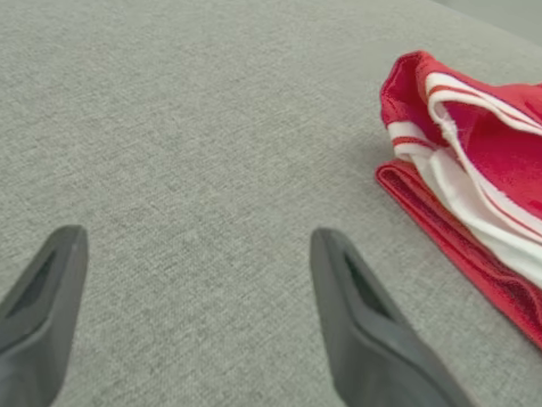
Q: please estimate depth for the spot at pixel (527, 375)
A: 7.3 inches.
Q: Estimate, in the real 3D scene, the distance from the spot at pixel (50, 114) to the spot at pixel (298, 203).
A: 4.1 inches.
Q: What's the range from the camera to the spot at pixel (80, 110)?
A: 8.7 inches.
